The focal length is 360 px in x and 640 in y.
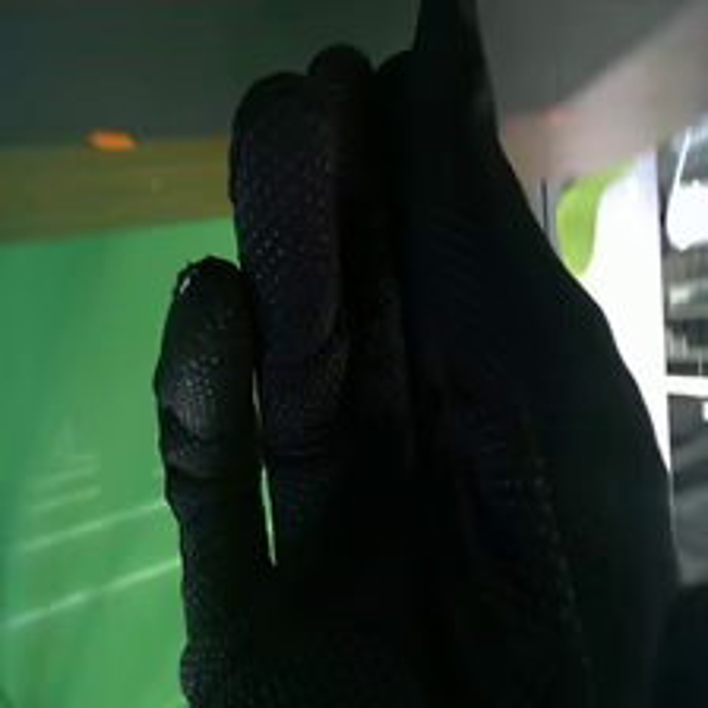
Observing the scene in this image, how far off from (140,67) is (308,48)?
73mm

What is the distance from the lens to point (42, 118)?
160 millimetres

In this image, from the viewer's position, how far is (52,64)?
140 mm

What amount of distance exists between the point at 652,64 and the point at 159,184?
1.132 feet

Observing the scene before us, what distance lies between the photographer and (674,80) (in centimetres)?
27.7

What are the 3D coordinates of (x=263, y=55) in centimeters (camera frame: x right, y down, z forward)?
(-4.3, -7.7, 16.3)

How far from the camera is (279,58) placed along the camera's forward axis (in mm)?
166

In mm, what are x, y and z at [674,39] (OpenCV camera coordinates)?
(205, -113, 229)

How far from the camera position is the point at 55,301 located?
297mm

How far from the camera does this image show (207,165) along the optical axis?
232 mm

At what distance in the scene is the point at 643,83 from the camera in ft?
0.884

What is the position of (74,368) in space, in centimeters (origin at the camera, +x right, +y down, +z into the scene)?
(-25.2, 0.8, 31.4)

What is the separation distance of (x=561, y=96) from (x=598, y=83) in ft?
0.091

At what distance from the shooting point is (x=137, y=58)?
0.148 m

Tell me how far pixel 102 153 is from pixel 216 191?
86 millimetres

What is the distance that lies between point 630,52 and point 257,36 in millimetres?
235

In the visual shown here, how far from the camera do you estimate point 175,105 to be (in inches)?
6.97
